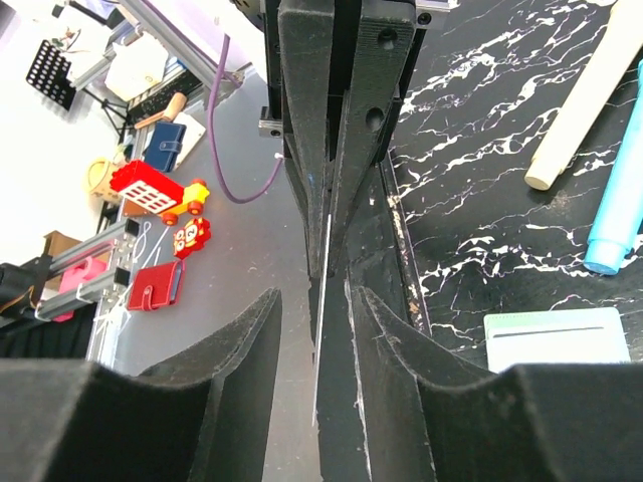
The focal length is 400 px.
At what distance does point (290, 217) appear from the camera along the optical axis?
0.565 meters

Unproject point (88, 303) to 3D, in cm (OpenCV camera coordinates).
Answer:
(-46.2, 11.6, 77.4)

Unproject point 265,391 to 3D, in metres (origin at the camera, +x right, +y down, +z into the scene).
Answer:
(-0.015, 0.039, 0.105)

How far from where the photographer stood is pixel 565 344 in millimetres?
323

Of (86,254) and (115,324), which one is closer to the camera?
(115,324)

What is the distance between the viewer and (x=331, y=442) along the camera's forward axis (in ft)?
1.312

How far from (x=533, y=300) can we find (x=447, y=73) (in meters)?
0.327

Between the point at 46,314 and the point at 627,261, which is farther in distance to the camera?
the point at 46,314

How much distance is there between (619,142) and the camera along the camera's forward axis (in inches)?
14.75

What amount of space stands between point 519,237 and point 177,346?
48.0cm

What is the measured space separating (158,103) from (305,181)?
910mm

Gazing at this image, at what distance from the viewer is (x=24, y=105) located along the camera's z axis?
2458 mm

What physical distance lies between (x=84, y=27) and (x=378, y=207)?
4.208 feet

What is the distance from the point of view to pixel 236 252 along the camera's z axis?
23.48 inches

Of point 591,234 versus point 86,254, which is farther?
point 86,254

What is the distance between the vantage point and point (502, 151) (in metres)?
0.435

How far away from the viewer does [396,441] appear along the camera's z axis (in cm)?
6.9

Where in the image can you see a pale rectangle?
[558, 336]
